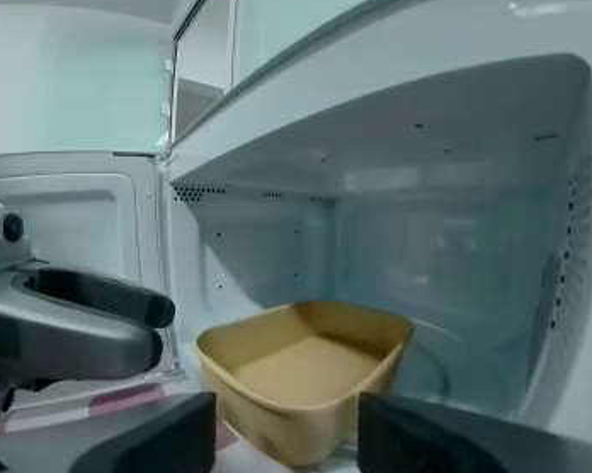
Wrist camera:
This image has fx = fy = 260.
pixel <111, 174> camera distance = 8.0 inches
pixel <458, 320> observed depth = 10.7 inches
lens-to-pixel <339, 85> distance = 3.3 inches
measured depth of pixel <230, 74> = 34.1 inches
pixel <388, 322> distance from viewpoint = 7.1 inches
